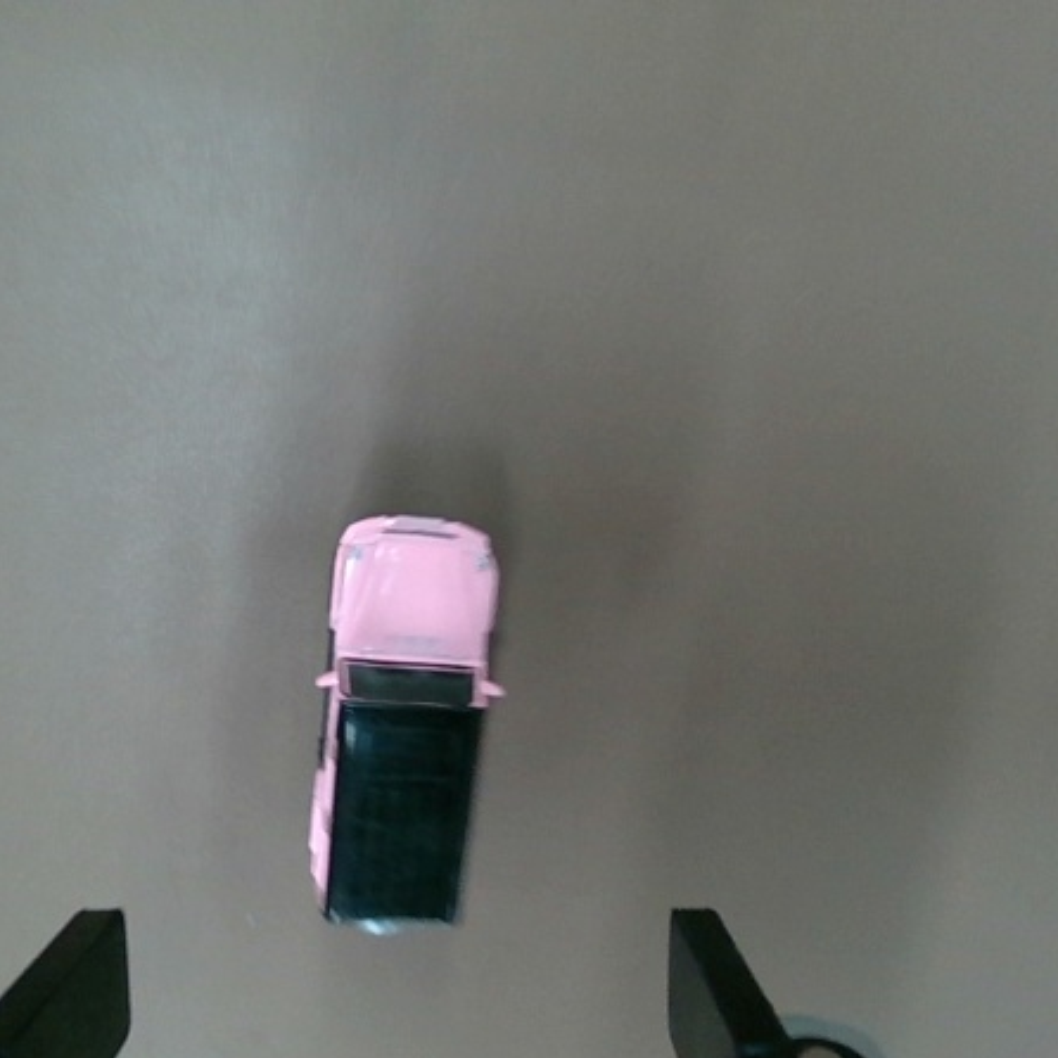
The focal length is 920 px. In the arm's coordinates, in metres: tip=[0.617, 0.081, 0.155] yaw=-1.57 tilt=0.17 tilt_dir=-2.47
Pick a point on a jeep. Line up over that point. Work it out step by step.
Jeep: at (402, 746)
Spot straight below the gripper: (384, 717)
Gap right in the image: about 0.005 m
Gap up in the image: about -0.009 m
Image right, in the arm's axes = (cos(yaw), sin(yaw)) = (cos(-1.57), sin(-1.57)) = (0.001, -1.000)
Image up, in the arm's axes = (-sin(yaw), cos(yaw)) = (1.000, 0.001)
Move = gap right * image right + gap up * image up = 0.005 * (0.001, -1.000) + (-0.009) * (1.000, 0.001) = (-0.009, -0.005) m
New position = tip + move = (0.617, 0.081) + (-0.009, -0.005) = (0.608, 0.076) m
Length of the move = sqrt((-0.009)^2 + (-0.005)^2) = 0.010 m
Lined up before moving (within 0.02 m)? 0.010 < 0.02, so yes
